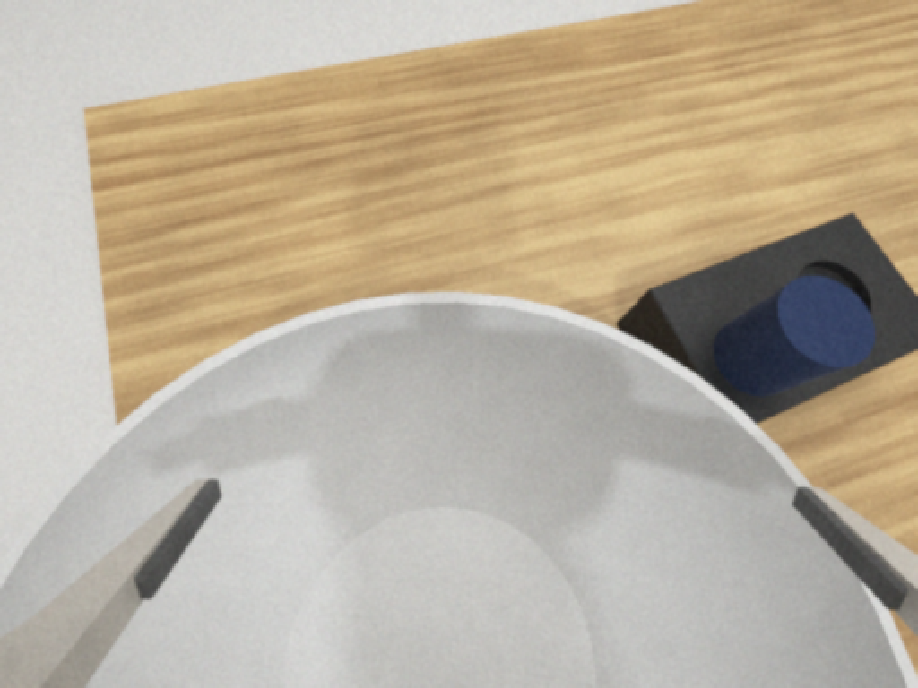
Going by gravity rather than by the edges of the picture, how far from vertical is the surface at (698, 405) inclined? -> 9°.
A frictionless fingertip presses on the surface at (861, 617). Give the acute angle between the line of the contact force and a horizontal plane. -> 8°.
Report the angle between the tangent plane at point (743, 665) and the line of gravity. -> 39°.
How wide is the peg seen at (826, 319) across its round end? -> 2.5 centimetres.
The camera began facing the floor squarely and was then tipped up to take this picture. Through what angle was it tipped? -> 20°.
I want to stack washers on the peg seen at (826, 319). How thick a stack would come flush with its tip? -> 3.0 centimetres.
